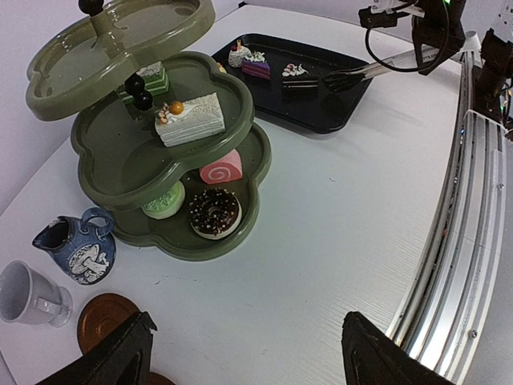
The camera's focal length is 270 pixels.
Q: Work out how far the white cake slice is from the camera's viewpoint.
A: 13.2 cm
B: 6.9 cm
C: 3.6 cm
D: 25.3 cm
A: D
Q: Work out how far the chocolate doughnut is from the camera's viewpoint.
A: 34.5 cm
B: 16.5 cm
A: A
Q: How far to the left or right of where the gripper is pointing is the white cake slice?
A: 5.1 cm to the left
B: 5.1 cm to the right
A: A
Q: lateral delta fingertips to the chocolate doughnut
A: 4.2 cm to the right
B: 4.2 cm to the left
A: B
